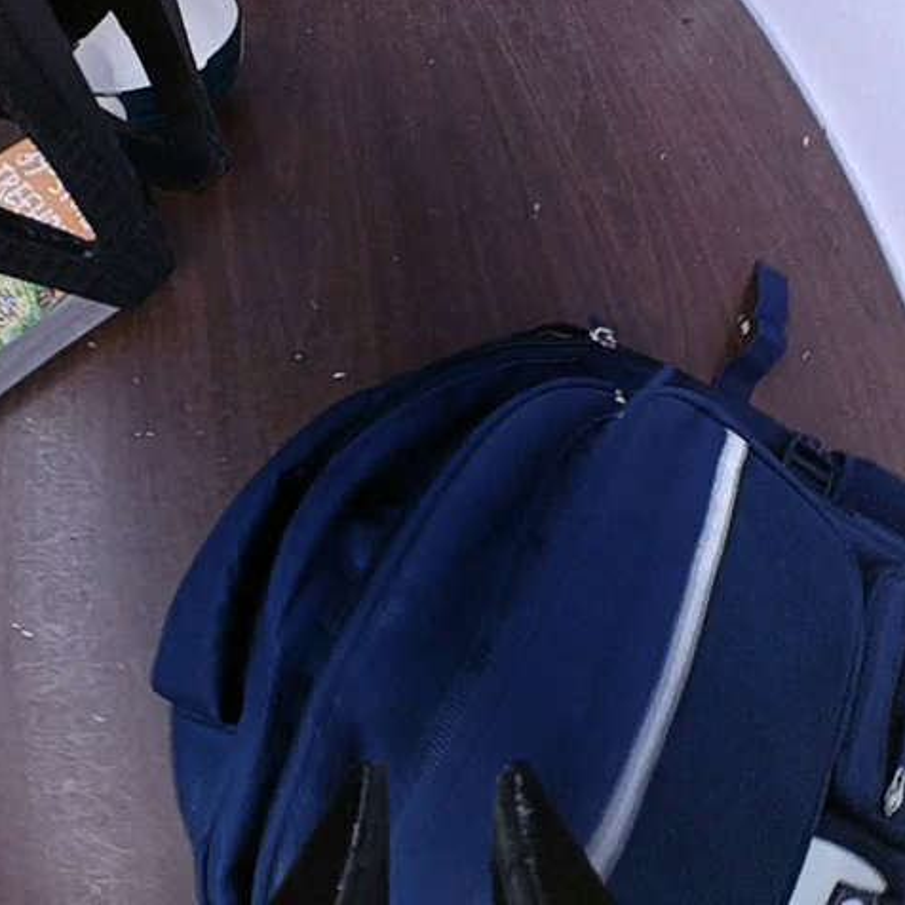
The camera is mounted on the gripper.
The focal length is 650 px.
To lose sight of the blue strap at (765, 348) as quickly as possible by panning, which way should the camera go, right or left? -> left
Should the camera pan left to bring the blue strap at (765, 348) to the centre of the shot? -> no
